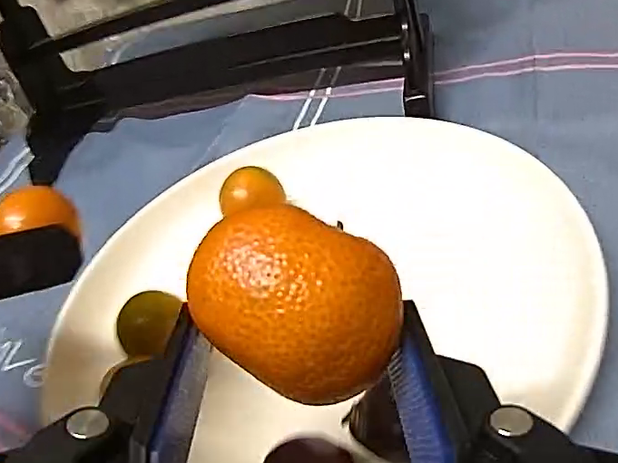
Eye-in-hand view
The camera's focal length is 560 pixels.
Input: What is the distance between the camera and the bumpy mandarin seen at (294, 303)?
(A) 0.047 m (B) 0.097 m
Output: (B) 0.097 m
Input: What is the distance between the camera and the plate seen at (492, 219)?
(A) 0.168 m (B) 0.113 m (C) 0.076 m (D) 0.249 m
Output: (D) 0.249 m
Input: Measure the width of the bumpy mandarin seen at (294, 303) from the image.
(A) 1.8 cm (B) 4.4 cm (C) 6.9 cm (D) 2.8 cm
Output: (B) 4.4 cm
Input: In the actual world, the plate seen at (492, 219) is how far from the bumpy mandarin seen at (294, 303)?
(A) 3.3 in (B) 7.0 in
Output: (B) 7.0 in
